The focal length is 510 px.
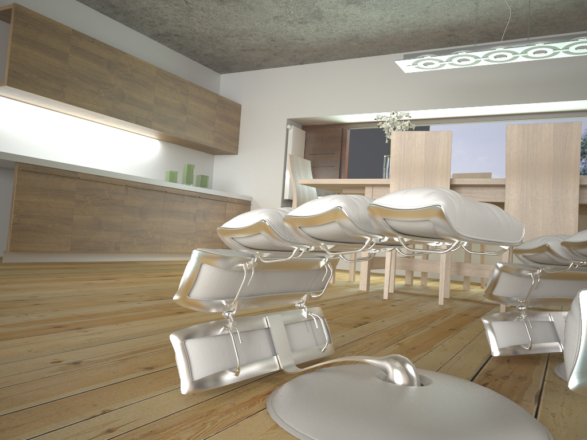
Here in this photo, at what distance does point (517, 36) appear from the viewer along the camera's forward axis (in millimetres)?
5005

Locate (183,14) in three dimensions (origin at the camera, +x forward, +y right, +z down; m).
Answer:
(5.02, -1.09, -1.88)

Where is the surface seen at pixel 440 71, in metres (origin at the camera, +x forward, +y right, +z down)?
(5.41, 1.57, -1.42)

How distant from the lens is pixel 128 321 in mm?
1787

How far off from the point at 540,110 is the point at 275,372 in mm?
4899

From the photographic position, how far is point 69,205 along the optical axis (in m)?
4.14

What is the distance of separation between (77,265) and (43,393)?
10.4 feet

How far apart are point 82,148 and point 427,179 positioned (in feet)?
11.4

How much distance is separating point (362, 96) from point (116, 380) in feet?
16.8

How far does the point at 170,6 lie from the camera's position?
191 inches

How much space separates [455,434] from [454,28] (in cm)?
478

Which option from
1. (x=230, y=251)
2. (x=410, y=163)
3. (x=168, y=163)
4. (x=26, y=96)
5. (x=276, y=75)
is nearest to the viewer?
(x=230, y=251)

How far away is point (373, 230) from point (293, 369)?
0.47m

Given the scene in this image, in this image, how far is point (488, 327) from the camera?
1577mm

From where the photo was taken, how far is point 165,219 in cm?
511

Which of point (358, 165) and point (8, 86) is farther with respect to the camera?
point (358, 165)

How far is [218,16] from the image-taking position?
5.01m

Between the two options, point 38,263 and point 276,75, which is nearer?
point 38,263

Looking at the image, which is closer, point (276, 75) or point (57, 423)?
point (57, 423)

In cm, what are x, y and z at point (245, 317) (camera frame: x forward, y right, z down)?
(116, -11, 26)

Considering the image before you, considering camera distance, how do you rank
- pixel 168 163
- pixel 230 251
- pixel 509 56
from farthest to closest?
pixel 168 163, pixel 509 56, pixel 230 251

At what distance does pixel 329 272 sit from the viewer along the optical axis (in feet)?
4.62

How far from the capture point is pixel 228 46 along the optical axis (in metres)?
5.79
